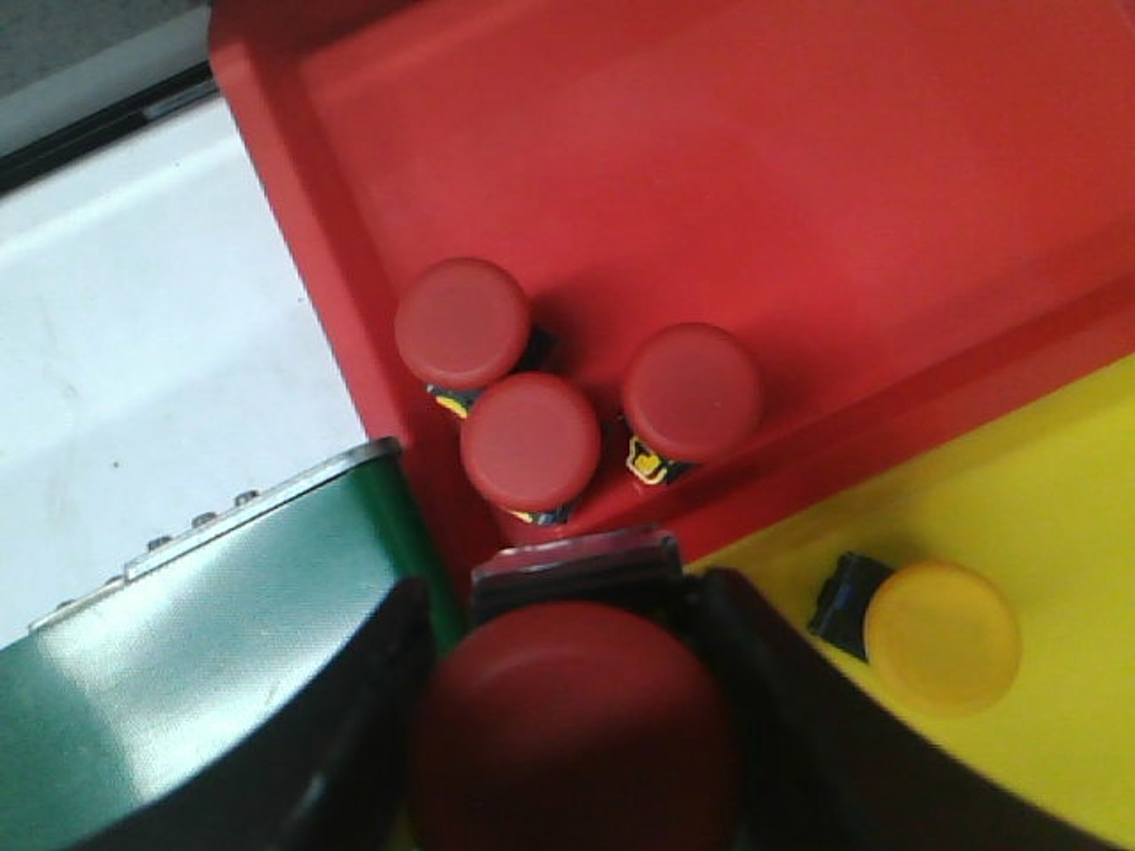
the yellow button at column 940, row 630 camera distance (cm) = 22.2
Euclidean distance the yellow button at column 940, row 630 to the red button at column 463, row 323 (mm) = 148
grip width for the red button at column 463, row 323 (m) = 0.038
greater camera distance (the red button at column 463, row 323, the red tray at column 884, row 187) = red tray
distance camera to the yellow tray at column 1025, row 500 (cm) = 29.9
